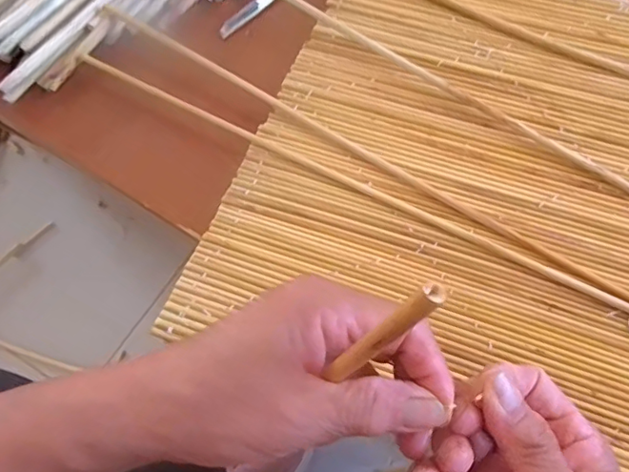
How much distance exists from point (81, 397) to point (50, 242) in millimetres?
775

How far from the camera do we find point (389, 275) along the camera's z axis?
390 millimetres

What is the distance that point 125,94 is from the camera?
512 mm

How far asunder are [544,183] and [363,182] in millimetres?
142

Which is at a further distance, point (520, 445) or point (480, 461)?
point (480, 461)

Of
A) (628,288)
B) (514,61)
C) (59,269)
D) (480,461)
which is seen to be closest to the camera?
(480,461)

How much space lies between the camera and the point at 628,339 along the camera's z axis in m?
0.34

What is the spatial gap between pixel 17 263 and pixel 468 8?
76.7 cm

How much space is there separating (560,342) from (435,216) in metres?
0.13

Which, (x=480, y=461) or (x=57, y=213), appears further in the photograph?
(x=57, y=213)

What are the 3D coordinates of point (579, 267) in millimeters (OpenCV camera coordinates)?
(194, 23, 368)

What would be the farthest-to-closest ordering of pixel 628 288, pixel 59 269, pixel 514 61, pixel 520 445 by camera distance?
pixel 59 269 → pixel 514 61 → pixel 628 288 → pixel 520 445

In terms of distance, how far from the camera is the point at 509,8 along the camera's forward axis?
1.563 ft

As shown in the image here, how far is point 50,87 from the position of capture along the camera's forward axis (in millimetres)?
516

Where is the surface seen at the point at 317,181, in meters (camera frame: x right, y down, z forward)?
(0.006, -0.043, 0.432)

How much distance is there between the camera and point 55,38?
1.708 ft

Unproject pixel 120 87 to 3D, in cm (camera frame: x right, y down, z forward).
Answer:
(-16.3, -13.0, 51.4)

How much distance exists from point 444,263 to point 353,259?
6.7 centimetres

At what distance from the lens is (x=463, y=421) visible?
0.727 feet

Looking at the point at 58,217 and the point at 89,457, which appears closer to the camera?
the point at 89,457

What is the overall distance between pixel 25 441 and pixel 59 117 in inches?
14.42

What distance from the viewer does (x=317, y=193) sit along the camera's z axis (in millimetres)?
428

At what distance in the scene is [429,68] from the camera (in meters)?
0.46
